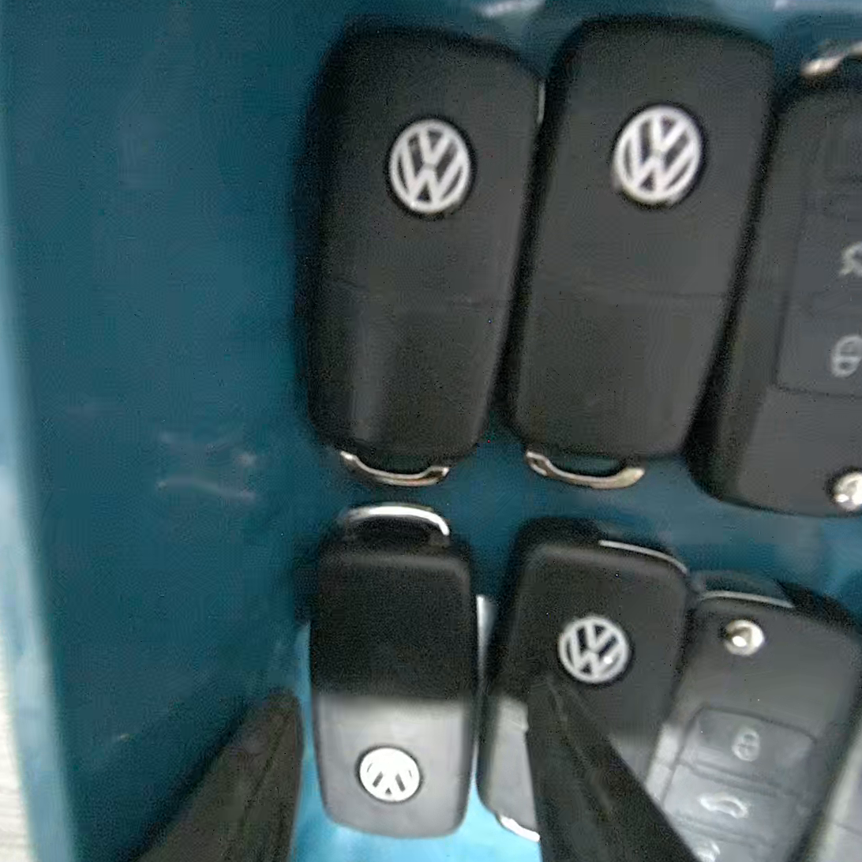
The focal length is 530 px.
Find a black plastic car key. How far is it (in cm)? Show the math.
Position in the image: (390, 677)
Endpoints: (310, 673), (479, 673)
Apparent size = 479 - 310 = 169 px
Physical size ≈ 3.4 cm
Depth = focal length * physical size / apparent size = 530 * 3.4 / 169 = 10.7 cm
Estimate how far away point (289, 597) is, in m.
0.105
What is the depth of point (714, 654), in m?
0.102
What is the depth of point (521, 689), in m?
0.106
